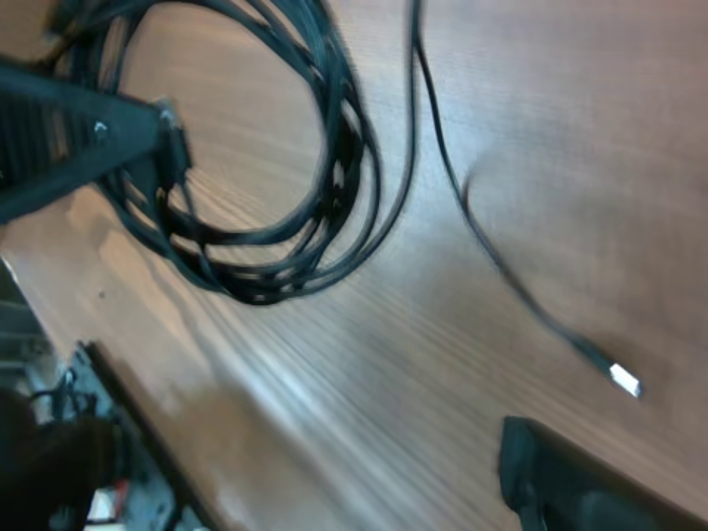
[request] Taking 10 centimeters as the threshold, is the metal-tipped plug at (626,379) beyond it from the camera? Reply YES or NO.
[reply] YES.
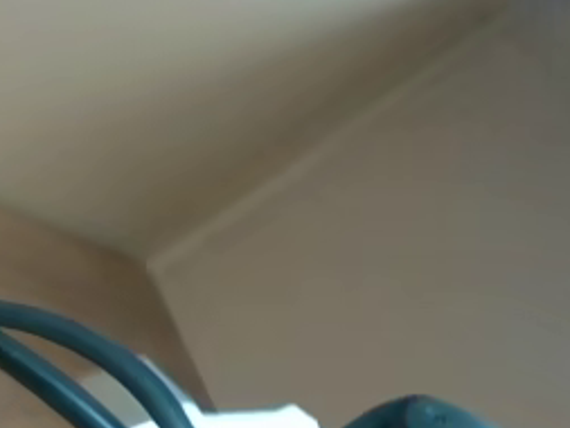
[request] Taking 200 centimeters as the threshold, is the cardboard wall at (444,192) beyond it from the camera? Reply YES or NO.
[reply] NO.
